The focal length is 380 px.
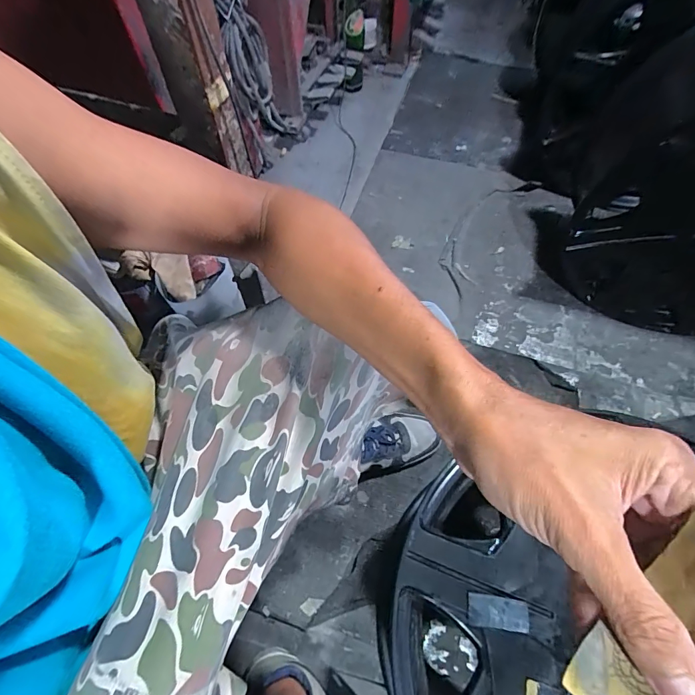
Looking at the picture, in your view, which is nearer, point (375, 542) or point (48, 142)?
point (48, 142)

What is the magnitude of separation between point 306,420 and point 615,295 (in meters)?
0.897

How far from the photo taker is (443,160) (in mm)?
1206

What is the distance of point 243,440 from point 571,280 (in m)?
0.866

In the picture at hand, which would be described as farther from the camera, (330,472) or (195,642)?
(330,472)

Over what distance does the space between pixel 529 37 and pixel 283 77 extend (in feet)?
3.035

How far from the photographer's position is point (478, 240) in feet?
3.393

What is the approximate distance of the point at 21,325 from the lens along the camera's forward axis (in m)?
0.209

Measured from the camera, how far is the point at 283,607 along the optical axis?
62.9cm

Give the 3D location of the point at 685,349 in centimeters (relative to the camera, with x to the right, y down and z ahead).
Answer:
(77.6, 0.4, 87.3)

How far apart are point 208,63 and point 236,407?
34.4 cm

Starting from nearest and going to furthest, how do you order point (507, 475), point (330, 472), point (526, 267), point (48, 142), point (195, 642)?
point (507, 475), point (48, 142), point (195, 642), point (330, 472), point (526, 267)

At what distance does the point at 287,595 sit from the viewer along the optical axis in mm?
635

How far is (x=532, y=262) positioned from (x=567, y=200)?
0.258 metres

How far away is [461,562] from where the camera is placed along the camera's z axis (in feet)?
1.500

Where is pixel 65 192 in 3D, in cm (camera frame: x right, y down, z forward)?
(-15.0, -8.3, 20.7)

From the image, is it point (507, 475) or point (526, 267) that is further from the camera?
point (526, 267)

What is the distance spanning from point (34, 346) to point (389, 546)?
0.616m

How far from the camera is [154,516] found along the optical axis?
28.7cm

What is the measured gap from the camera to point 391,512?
2.315 feet

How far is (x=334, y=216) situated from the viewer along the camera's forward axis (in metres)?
0.280

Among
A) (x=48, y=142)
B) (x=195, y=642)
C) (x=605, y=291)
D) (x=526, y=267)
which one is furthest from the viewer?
(x=526, y=267)

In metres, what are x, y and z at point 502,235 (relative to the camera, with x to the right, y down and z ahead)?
(0.423, -0.304, 1.042)
